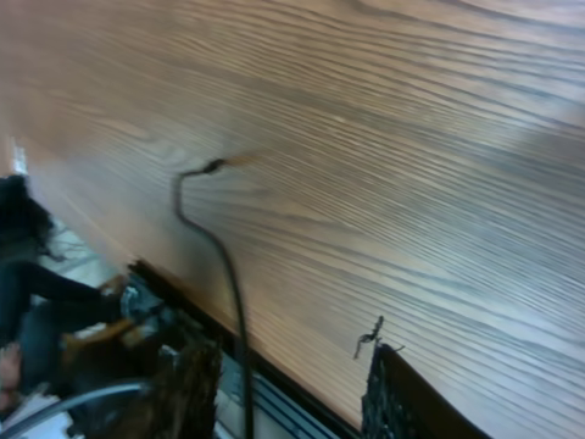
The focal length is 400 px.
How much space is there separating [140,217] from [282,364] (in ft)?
0.88

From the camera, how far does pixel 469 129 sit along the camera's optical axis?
22.5cm

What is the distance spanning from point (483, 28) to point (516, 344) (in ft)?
0.62

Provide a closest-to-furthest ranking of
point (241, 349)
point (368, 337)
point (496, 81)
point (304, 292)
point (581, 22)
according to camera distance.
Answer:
point (581, 22) → point (496, 81) → point (368, 337) → point (304, 292) → point (241, 349)

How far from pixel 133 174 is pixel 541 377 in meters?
0.47

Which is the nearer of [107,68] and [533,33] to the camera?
[533,33]

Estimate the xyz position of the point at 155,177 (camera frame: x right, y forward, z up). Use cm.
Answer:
(-16.2, 47.0, 5.0)

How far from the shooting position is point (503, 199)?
8.88 inches

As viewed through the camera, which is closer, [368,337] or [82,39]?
[368,337]

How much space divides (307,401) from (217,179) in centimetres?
24.3

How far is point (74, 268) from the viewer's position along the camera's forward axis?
9.096ft

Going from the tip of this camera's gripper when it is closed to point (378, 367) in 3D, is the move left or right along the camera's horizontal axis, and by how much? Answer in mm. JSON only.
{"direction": "right", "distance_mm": 18}

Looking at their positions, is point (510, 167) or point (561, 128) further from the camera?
point (510, 167)

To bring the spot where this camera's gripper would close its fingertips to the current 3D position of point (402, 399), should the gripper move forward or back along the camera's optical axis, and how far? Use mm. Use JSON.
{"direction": "back", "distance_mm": 27}

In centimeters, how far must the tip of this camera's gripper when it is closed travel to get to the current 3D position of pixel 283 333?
32.2

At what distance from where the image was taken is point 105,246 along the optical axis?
25.32 inches

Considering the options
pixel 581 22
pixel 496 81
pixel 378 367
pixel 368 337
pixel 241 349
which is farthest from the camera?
pixel 241 349

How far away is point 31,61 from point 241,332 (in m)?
0.52

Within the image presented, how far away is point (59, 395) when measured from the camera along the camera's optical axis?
0.37 meters

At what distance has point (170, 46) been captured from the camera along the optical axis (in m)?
0.37

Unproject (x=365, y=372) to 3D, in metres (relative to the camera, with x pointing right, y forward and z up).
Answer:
(0.064, 0.347, -0.135)

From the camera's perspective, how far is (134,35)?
0.41 m

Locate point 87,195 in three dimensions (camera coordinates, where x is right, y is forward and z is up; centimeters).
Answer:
(-32.4, 62.4, 3.7)

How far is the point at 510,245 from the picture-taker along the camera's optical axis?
0.23m

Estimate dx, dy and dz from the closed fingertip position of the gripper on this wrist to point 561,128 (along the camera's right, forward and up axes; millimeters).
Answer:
(135, 101, 80)

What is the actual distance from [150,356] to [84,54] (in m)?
0.37

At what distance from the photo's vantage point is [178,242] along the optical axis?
0.48 m
